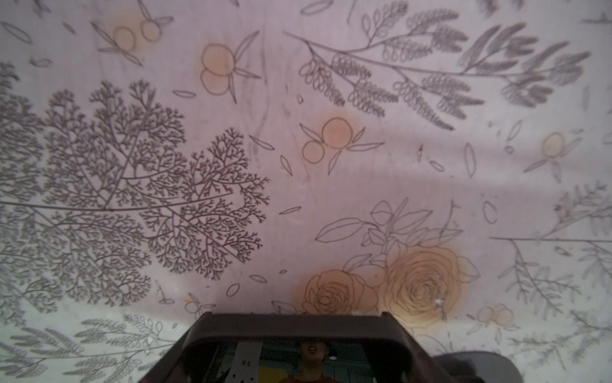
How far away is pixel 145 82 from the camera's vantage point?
0.231ft

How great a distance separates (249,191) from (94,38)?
6.5 cm

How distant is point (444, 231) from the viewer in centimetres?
9.0

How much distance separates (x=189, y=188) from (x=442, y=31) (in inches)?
4.01

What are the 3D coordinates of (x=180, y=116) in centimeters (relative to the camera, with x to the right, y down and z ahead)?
(-4.0, -2.6, 7.3)

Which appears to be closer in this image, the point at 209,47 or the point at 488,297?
the point at 209,47

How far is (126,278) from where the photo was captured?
3.40 inches

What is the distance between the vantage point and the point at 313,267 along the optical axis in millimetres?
90

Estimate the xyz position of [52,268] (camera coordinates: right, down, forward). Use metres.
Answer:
(-0.096, 0.025, 0.083)

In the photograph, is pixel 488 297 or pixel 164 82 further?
pixel 488 297

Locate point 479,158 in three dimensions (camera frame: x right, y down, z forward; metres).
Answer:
(0.070, -0.015, 0.083)

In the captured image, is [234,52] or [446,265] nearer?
[234,52]

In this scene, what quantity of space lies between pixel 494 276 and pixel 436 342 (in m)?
0.040

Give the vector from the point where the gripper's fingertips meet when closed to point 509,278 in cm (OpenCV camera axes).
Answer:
(9.6, -1.7, 0.2)

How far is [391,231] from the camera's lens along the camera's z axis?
0.088 meters

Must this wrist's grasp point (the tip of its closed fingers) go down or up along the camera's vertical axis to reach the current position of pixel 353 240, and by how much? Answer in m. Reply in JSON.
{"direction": "up", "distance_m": 0.034}

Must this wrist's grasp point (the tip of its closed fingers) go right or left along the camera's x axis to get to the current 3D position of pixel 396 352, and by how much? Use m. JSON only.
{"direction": "right", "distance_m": 0.031}

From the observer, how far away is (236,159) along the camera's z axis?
7.8cm

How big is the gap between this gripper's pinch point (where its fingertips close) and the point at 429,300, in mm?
60

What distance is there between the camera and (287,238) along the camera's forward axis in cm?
8.6

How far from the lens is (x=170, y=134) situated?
7.4 cm

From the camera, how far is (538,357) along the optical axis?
0.110 metres

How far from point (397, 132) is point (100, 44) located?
4.00 inches

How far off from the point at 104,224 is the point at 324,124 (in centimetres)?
8.9

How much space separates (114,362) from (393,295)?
0.128 metres
